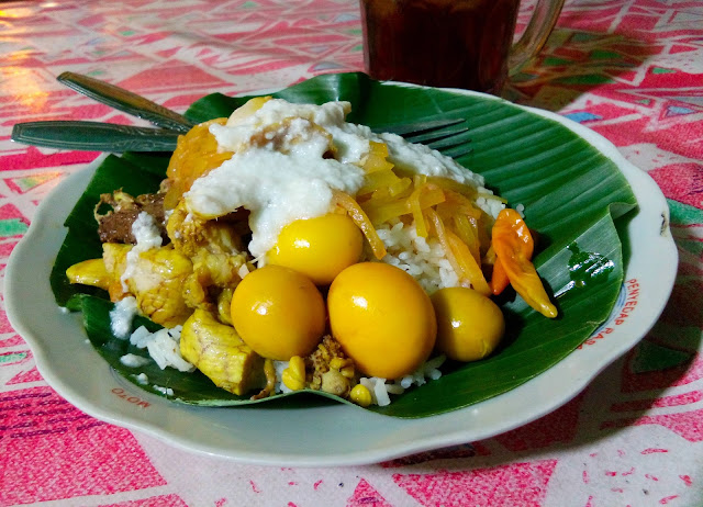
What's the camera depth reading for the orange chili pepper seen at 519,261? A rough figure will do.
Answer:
29 centimetres
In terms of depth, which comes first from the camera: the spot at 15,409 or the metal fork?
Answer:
the spot at 15,409
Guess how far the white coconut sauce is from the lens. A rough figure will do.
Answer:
29 centimetres
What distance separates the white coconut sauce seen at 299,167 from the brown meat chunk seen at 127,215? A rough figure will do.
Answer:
7 centimetres
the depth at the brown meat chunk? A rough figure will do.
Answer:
31 centimetres
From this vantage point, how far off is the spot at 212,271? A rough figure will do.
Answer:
29 centimetres
